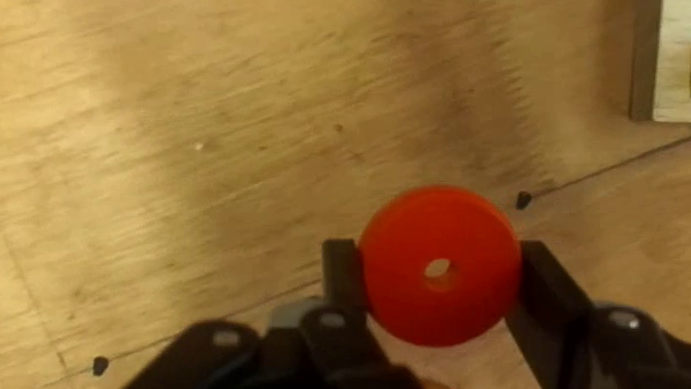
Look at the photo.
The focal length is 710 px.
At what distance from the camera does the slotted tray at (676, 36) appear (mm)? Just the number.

222

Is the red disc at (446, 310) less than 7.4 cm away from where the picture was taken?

Nope

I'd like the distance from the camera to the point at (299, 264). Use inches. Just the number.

8.9

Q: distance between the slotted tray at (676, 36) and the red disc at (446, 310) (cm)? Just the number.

12.5

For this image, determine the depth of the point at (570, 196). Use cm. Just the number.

23.8

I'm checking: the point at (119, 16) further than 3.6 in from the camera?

Yep

